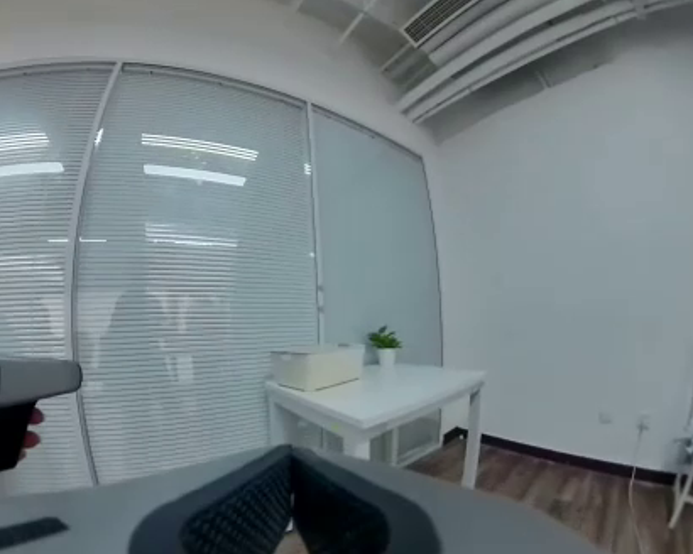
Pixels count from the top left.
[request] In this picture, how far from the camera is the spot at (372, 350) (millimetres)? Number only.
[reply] 1421
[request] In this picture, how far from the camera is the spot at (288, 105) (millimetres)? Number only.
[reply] 1394
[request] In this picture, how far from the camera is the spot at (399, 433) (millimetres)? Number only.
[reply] 1469
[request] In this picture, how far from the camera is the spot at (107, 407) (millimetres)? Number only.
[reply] 612
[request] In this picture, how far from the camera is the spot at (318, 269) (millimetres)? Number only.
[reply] 1277
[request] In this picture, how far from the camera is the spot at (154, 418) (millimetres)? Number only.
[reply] 711
